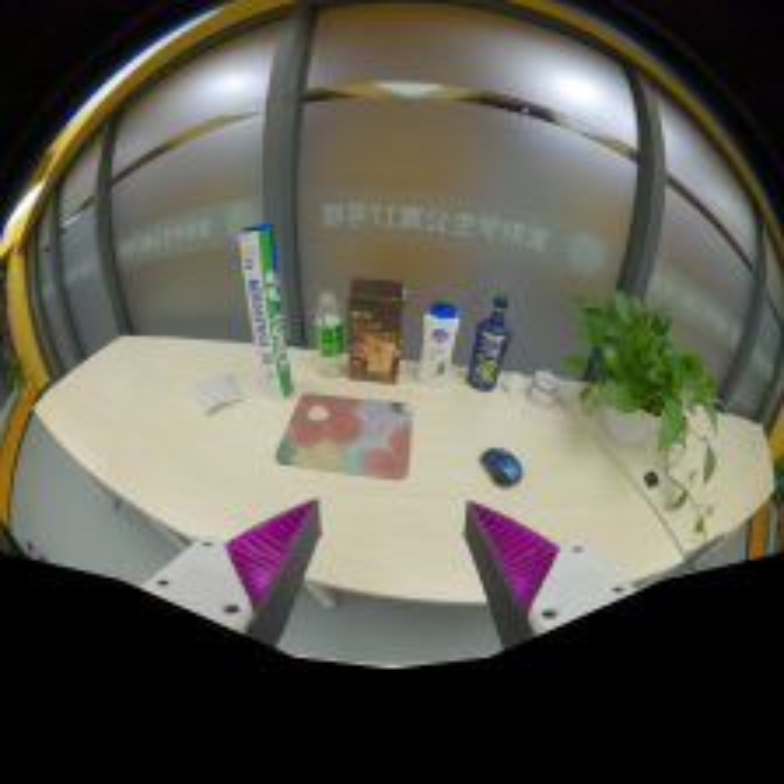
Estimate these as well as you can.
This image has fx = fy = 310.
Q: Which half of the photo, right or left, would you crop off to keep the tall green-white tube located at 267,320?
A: Right.
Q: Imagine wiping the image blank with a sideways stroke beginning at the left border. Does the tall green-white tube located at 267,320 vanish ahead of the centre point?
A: Yes.
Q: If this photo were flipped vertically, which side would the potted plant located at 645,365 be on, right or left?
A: Right.
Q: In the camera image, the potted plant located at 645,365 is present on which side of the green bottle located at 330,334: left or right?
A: Right.
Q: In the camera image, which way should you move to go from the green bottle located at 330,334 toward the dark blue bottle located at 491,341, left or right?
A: Right.
